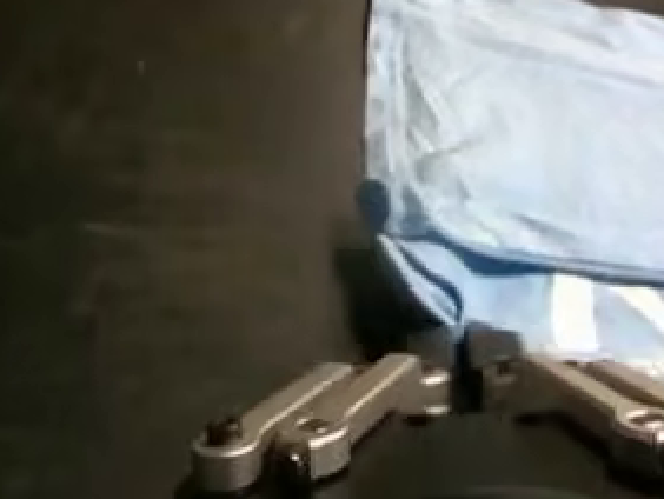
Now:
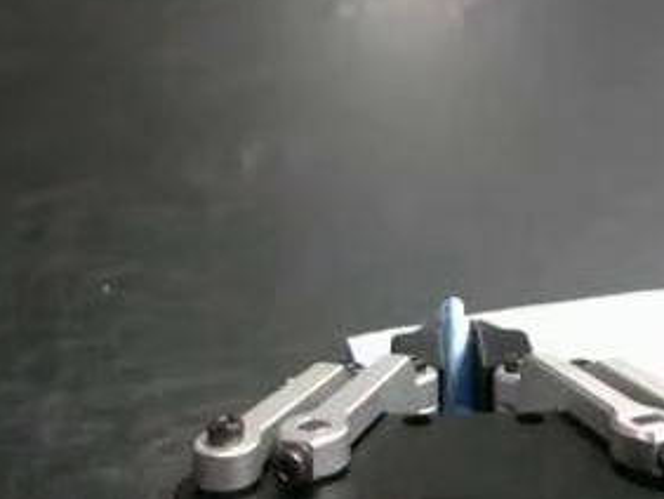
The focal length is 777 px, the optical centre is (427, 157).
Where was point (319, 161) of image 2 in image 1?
[353, 45]
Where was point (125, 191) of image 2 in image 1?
[172, 18]
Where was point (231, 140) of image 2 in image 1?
[277, 12]
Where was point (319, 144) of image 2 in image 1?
[356, 35]
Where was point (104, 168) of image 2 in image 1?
out of view
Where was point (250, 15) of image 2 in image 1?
out of view
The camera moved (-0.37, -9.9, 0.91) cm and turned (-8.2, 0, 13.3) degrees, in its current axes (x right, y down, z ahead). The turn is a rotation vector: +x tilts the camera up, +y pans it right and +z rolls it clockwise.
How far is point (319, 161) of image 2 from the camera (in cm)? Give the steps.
In image 1: (353, 45)
Lens distortion: small
Without the rotation = (353, 45) rotated by (8.2, 0, -13.3) degrees = (313, -50)
Shift in y = -50 − 161 = -211 px
Pixels from centre = -50 − 157 = -207 px
Depth = (focal length × move down − pixels from centre × move ahead) ÷ shift = (777 × (-9.9) − (-207) × 0.91) ÷ (-211) = (-7692.3 − (-188.37)) ÷ (-211) = -7503.93 ÷ (-211) = 35.6 cm
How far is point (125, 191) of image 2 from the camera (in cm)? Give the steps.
In image 1: (172, 18)
Lens distortion: small
Without the rotation = (172, 18) rotated by (8.2, 0, -13.3) degrees = (125, -34)
Shift in y = -34 − 191 = -225 px
Pixels from centre = -34 − 157 = -191 px
Depth = (focal length × move down − pixels from centre × move ahead) ÷ shift = (777 × (-9.9) − (-191) × 0.91) ÷ (-225) = (-7692.3 − (-173.81)) ÷ (-225) = -7518.49 ÷ (-225) = 33.4 cm
